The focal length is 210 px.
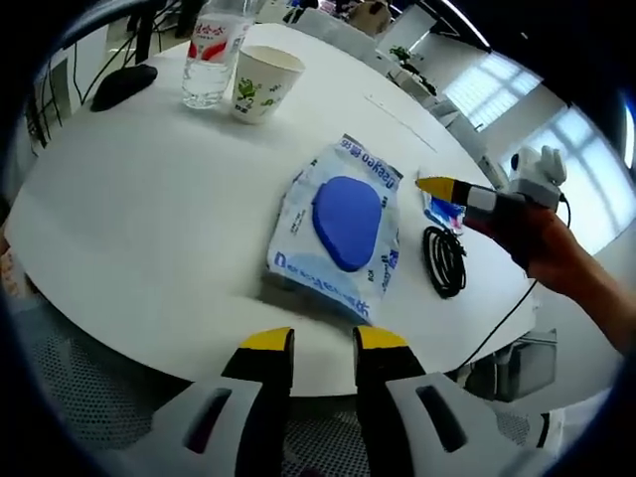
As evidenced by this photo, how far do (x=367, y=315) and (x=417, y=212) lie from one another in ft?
0.669

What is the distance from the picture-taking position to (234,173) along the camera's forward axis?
167 mm

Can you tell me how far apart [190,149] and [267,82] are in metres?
0.095

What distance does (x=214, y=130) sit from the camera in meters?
0.174

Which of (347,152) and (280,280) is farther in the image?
(347,152)

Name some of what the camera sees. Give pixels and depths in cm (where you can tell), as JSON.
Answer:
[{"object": "small blue-pink packet", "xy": [441, 211], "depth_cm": 34.2}, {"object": "coiled black cable", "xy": [444, 260]}, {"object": "white bench", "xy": [149, 229], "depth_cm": 11.2}]

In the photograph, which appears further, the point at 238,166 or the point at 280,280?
the point at 238,166

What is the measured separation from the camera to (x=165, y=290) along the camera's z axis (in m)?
0.105

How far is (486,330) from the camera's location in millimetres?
292

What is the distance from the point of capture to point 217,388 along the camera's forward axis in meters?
0.052

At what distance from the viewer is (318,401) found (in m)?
0.120

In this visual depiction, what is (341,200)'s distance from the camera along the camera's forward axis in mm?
202

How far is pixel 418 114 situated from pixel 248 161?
2.662ft

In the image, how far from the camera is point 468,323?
0.858 ft

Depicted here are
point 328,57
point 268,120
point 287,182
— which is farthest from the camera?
point 328,57

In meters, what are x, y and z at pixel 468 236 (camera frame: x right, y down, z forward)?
(0.325, -0.003, 0.392)

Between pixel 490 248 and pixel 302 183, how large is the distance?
0.597m

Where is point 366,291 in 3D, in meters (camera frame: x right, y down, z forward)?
(0.036, 0.046, 0.172)
